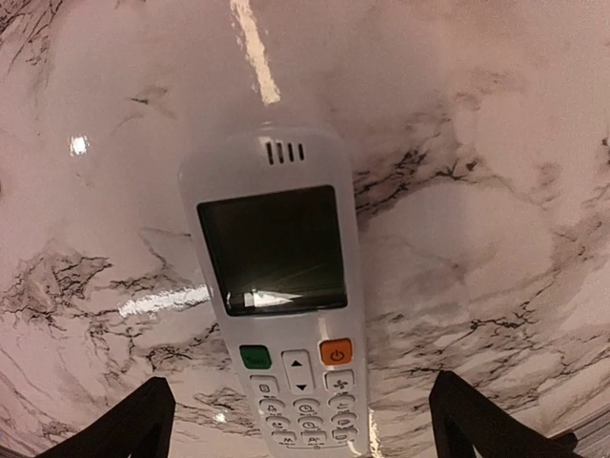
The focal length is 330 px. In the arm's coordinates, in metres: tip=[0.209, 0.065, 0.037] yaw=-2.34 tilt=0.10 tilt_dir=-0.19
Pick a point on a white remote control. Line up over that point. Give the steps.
White remote control: at (268, 193)
Going straight down, the gripper lands at: (305, 372)
Offset right in the picture ≈ -0.010 m
Offset up in the picture ≈ 0.060 m
Picture right, in the arm's axes = (cos(yaw), sin(yaw)) = (cos(-2.34), sin(-2.34)) = (-0.696, -0.718)
Picture up, in the arm's axes = (-sin(yaw), cos(yaw)) = (0.718, -0.696)
Move = offset right * picture right + offset up * picture up = -0.010 * (-0.696, -0.718) + 0.060 * (0.718, -0.696) = (0.050, -0.035) m
Goal = tip + move = (0.209, 0.065) + (0.050, -0.035) = (0.259, 0.030) m
Length of the move = sqrt(0.050^2 + (-0.035)^2) = 0.061 m
Lined up already (within 0.02 m)? 0.061 >= 0.02, so no
